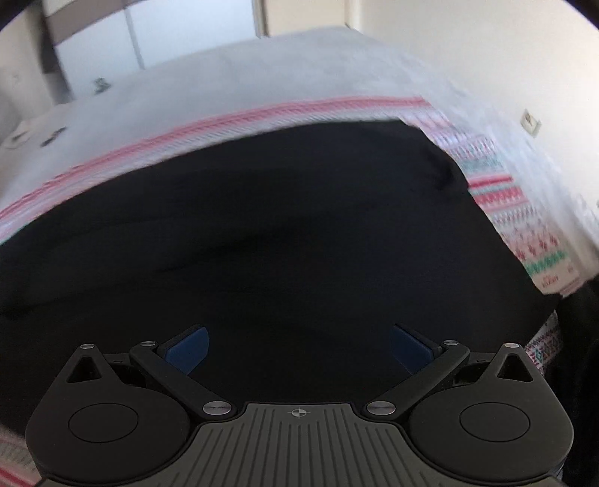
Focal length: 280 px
From the viewpoint of this photo, the spot at (528, 177) is 32.4 centimeters away.
As the crow flies, the spot at (528, 177) to the spot at (355, 140) is 29.4 centimeters.
The direct distance between the spot at (413, 314) and the spot at (528, 216) works out to 23.7 centimeters.
Looking through the camera, the spot at (205, 155) is about 38.2 centimeters away.
From the lens, the spot at (514, 274) is about 25.1 centimeters away.
